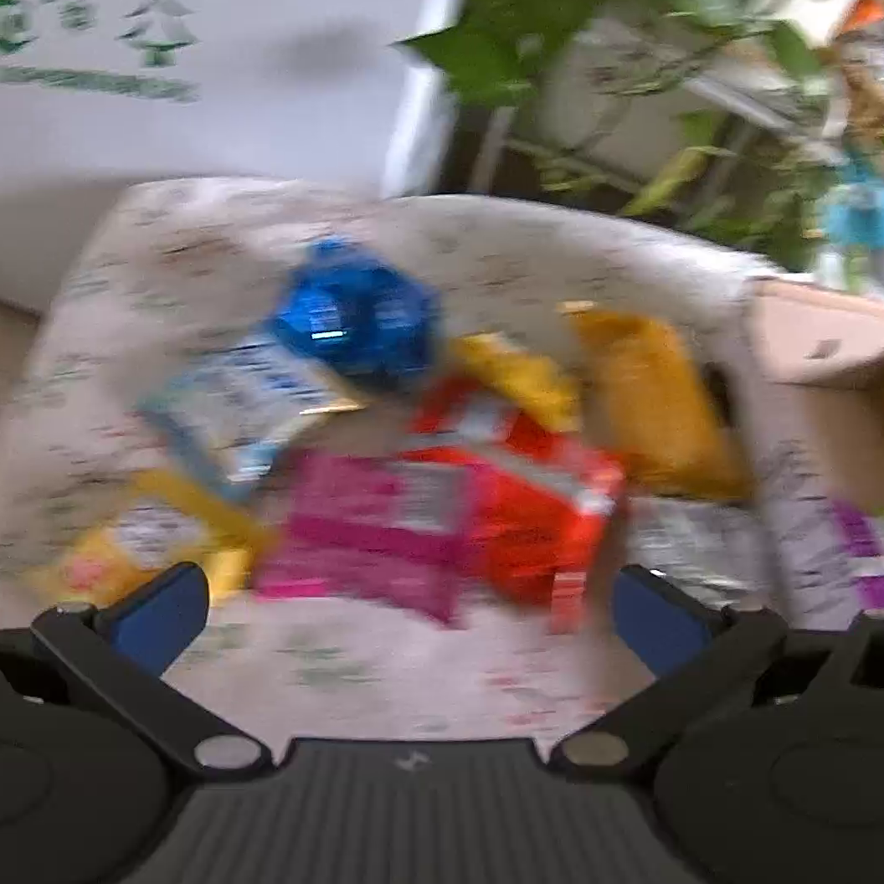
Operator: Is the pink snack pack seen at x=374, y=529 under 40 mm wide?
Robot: no
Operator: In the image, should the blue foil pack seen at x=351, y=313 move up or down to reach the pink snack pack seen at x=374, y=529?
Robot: down
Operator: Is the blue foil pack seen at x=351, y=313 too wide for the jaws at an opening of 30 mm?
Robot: yes
